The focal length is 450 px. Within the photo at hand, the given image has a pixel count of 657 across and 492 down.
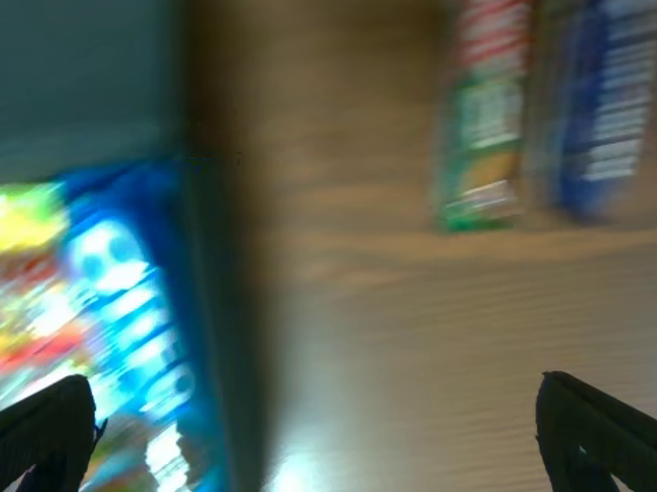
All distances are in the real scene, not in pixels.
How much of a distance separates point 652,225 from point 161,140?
9.87 inches

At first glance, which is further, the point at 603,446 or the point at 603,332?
the point at 603,332

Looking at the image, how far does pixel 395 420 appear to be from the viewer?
0.248 meters

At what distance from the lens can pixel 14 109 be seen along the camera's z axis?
154 millimetres

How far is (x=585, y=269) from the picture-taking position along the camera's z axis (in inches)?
9.75

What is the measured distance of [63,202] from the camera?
0.633 feet

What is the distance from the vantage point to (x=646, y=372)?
255mm

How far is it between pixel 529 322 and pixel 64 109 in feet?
0.784

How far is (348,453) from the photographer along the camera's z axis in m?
0.248

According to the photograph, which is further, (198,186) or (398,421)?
(398,421)

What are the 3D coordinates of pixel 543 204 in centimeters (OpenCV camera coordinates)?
(11.3, -2.2, 24.3)

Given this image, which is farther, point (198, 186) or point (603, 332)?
point (603, 332)

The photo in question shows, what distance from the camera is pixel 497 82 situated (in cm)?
23.7

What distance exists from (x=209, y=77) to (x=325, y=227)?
0.097m

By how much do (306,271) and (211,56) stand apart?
0.120m

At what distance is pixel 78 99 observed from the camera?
154mm

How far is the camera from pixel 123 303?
0.198 m

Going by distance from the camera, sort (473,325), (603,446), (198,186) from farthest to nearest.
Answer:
(473,325) → (198,186) → (603,446)

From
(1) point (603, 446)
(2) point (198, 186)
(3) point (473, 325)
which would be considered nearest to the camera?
(1) point (603, 446)

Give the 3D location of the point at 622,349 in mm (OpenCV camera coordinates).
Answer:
(161, 56, 253)

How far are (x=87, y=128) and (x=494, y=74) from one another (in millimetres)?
195

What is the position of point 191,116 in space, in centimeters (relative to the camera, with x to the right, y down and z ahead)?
(-7.0, -6.6, 22.8)

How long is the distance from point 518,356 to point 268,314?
13.7 centimetres
